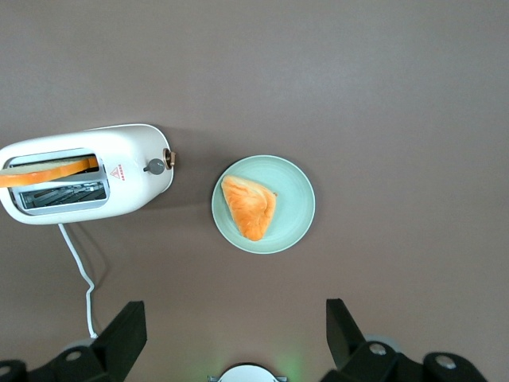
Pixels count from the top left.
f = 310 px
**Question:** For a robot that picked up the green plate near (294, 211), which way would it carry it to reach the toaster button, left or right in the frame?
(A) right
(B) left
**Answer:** B

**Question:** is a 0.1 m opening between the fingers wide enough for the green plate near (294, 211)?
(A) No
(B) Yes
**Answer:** A

